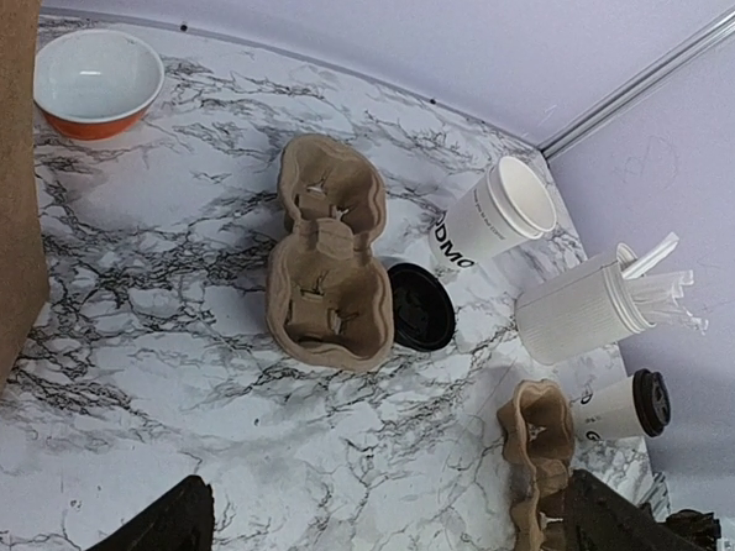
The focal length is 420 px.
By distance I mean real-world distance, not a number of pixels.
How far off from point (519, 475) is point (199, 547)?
1.332ft

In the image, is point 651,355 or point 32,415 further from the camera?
point 651,355

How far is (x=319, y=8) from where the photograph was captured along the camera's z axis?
18.05 inches

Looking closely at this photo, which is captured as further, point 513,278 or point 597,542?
point 513,278

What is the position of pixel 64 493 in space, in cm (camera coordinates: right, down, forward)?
(-19.3, 13.5, 19.1)

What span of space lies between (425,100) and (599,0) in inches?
13.39

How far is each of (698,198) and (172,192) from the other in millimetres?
816

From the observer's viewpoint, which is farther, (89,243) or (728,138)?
(728,138)

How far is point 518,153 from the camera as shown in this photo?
728 millimetres

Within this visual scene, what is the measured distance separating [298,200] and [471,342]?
9.25 inches

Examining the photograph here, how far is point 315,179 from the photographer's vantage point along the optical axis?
1.297 feet

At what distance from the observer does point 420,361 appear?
1.287 feet

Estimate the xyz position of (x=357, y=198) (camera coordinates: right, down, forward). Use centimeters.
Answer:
(-1.0, -7.4, 39.5)

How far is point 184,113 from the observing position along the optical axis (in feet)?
1.182

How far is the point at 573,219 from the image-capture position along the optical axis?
2.674ft

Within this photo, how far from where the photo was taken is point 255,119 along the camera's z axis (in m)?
0.406

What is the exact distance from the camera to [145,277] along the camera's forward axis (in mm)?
282

